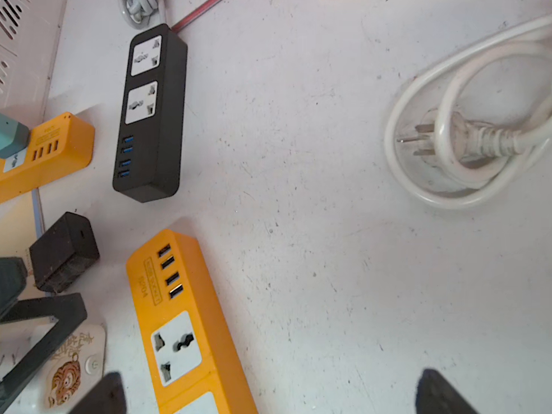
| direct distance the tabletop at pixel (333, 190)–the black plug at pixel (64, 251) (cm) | 23.8 |
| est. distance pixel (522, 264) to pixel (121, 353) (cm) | 29.0 |
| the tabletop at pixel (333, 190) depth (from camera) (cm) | 27.4 |
